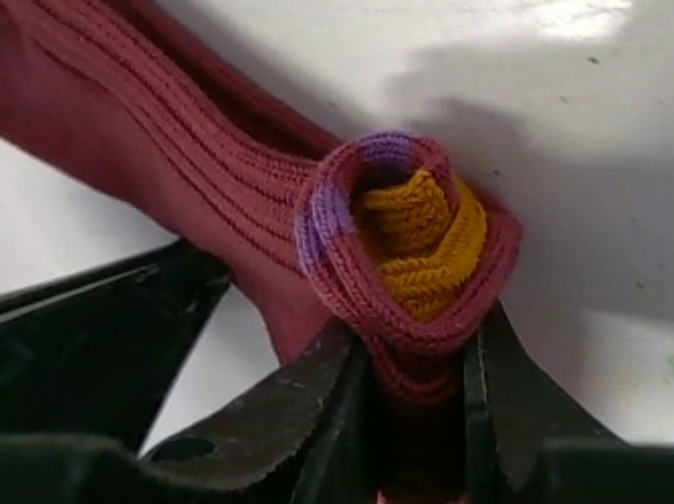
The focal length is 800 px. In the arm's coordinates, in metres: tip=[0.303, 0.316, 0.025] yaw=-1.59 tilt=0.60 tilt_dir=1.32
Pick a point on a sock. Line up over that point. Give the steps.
Sock: at (29, 37)
Spot straight below the gripper: (470, 257)
Gap right in the image ~ -0.107 m
Gap up in the image ~ 0.024 m
Image right, in the arm's axes = (cos(yaw), sin(yaw)) = (cos(-1.59), sin(-1.59)) = (-0.019, -1.000)
Image up, in the arm's axes = (-sin(yaw), cos(yaw)) = (1.000, -0.019)
Move = gap right * image right + gap up * image up = -0.107 * (-0.019, -1.000) + 0.024 * (1.000, -0.019) = (0.026, 0.107) m
Target = tip + move = (0.303, 0.316) + (0.026, 0.107) = (0.329, 0.423) m
Distance to move = sqrt(0.026**2 + 0.107**2) = 0.110 m
Lined up already (within 0.02 m)? 0.110 >= 0.02, so no
